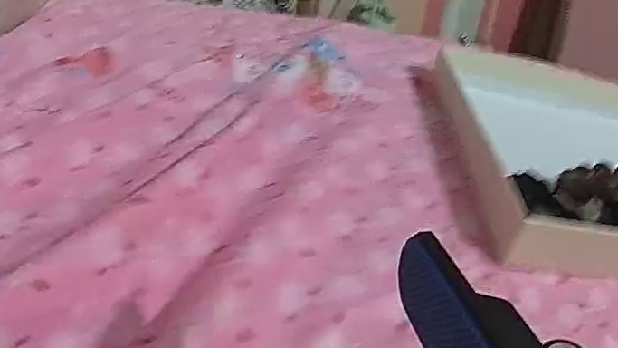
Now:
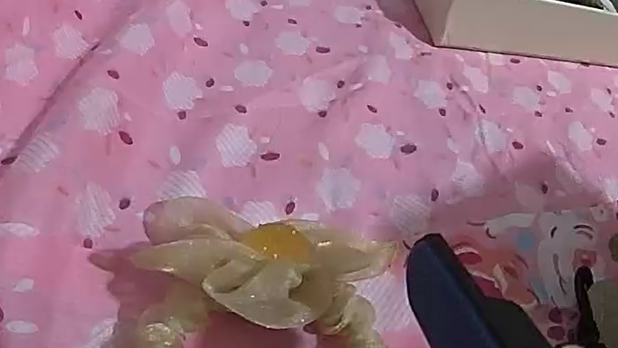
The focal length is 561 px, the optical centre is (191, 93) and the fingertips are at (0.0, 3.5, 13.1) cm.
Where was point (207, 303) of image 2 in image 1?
out of view
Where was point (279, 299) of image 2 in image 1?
out of view
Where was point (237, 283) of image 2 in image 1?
out of view
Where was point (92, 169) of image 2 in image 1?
out of view
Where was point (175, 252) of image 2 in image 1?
out of view
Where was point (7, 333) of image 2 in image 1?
out of view
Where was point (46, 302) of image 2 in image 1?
out of view
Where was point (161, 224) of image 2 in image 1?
out of view
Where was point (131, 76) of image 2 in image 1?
[254, 284]
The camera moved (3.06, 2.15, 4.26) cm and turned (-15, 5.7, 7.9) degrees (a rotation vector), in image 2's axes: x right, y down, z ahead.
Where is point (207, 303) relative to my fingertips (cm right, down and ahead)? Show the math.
Same point in image 1: out of view, so can't triangulate
Depth by eye: about 13.4 cm
Right of the camera: about 0.4 cm
Down from the camera: about 5.3 cm
From the fingertips = (right, down, depth) - fingertips = (0.4, 5.3, 13.4) - (0.0, 3.5, 13.1) = (0.4, 1.8, 0.3) cm
Between the fingers? no
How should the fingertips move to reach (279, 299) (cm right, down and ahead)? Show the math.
Same point in image 1: out of view, so can't triangulate
Depth by eye: about 11.5 cm
Right of the camera: about 1.9 cm
Down from the camera: about 4.5 cm
From the fingertips = (right, down, depth) - fingertips = (1.9, 4.5, 11.5) - (0.0, 3.5, 13.1) = (1.9, 1.0, -1.6) cm
Between the fingers? yes
